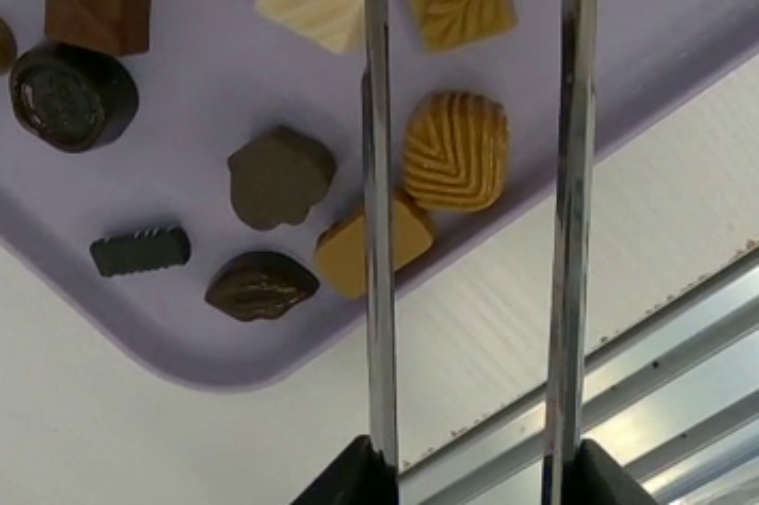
Operator: Should someone push the brown chocolate at (261,284) rightward, as the camera sees it, to bring it within the gripper's reach?
Robot: yes
Operator: To keep the brown chocolate at (261,284) in view, which half of the photo should you cover, the left or right?
Robot: right
